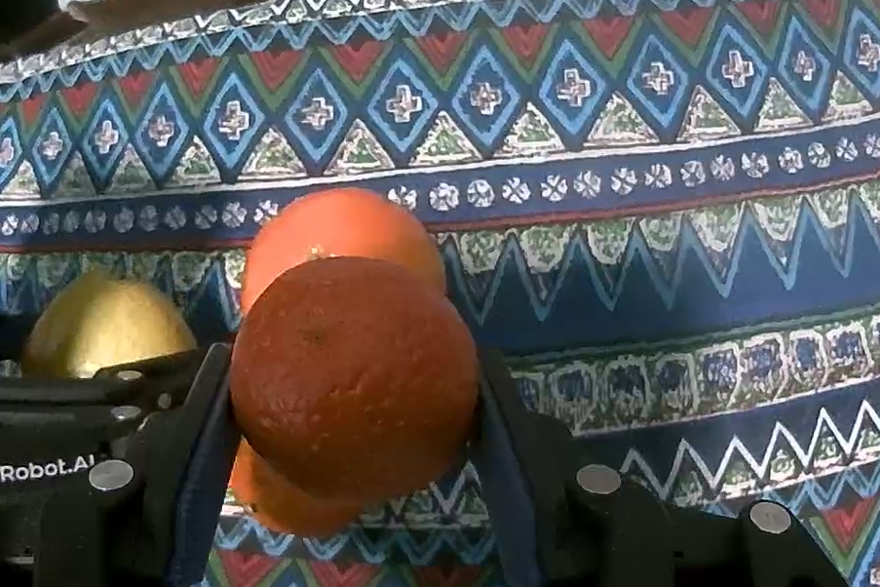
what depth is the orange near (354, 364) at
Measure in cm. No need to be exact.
9
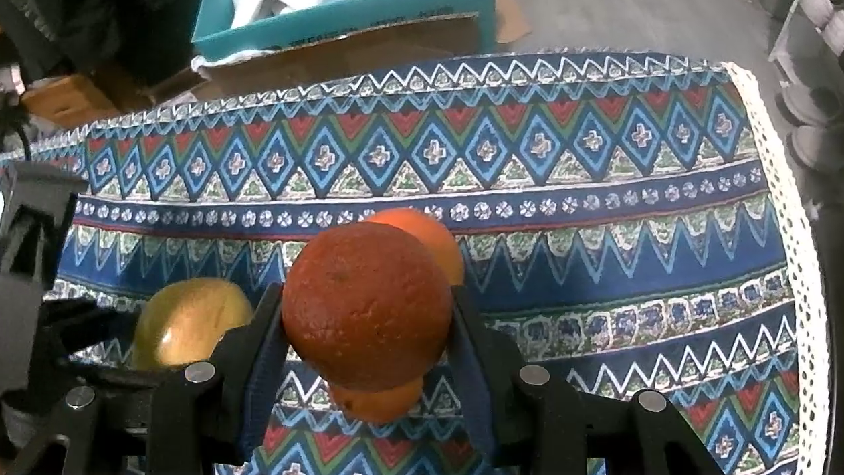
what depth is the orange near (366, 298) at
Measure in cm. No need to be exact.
9
